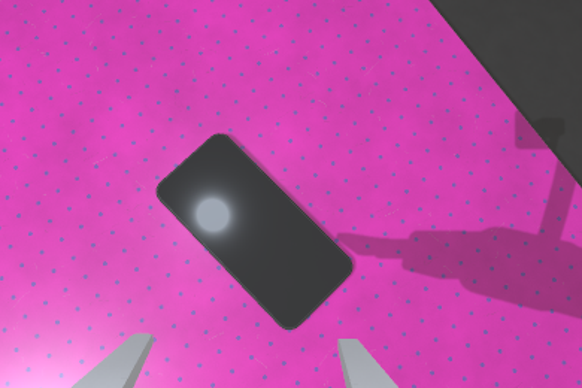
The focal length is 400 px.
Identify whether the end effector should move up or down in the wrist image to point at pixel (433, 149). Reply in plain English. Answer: I'd say up.
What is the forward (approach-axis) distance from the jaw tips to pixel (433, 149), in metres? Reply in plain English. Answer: That'd be 0.222m.
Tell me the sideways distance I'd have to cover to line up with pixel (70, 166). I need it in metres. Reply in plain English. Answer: Estimate: 0.160m to the left.
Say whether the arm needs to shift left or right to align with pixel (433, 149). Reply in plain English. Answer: Right, no doubt.
